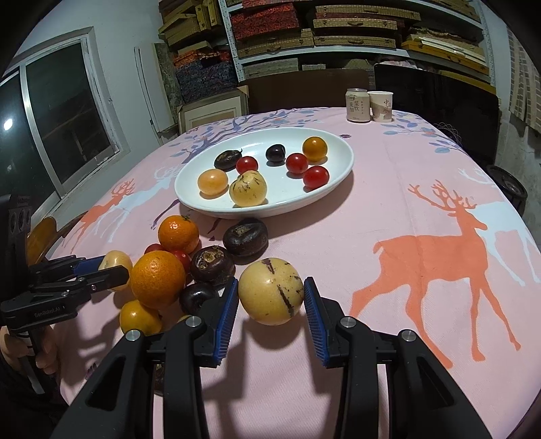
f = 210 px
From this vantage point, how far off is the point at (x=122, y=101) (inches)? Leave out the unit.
38.8

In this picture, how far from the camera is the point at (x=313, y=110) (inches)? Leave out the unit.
22.8

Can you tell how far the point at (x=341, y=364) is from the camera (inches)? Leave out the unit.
2.5

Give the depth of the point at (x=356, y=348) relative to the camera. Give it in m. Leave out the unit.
0.062

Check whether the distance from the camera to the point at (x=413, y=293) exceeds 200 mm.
Nope.

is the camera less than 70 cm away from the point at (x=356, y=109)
Yep.

